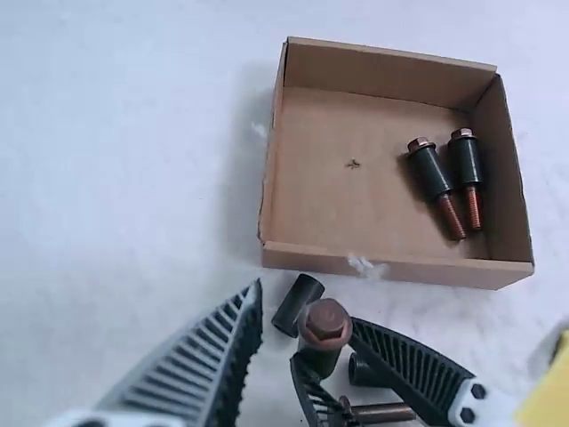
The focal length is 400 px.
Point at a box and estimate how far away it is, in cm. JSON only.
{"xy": [392, 262], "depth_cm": 22.8}
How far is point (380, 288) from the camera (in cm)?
26.2
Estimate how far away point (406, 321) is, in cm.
25.5
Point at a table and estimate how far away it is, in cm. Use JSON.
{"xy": [107, 178], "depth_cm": 27.8}
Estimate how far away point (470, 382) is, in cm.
15.3
